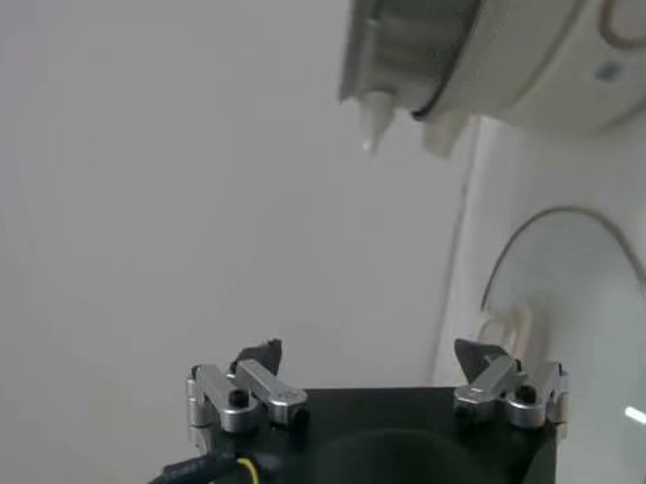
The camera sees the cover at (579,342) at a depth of 32.9 centimeters.
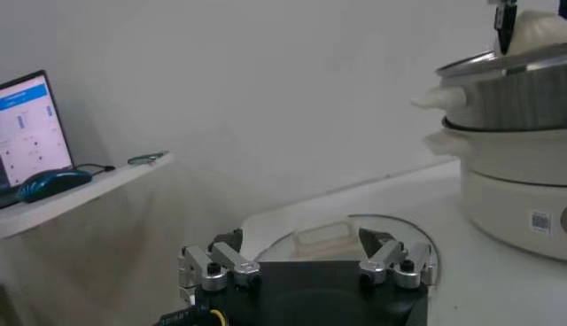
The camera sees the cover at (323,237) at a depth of 41.1 centimeters.
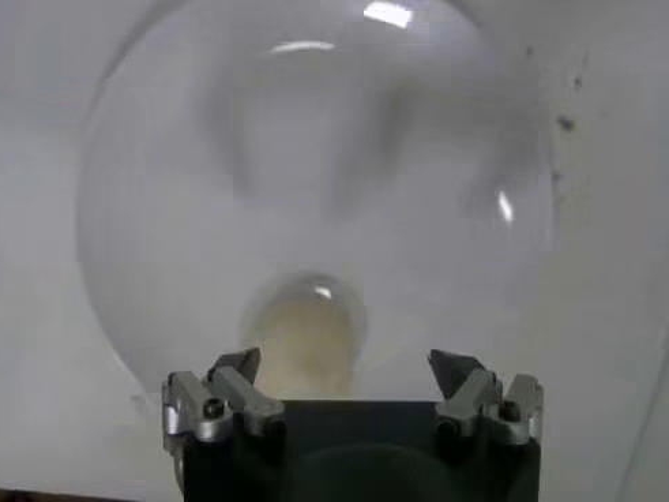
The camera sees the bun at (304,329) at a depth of 32.4 centimeters.
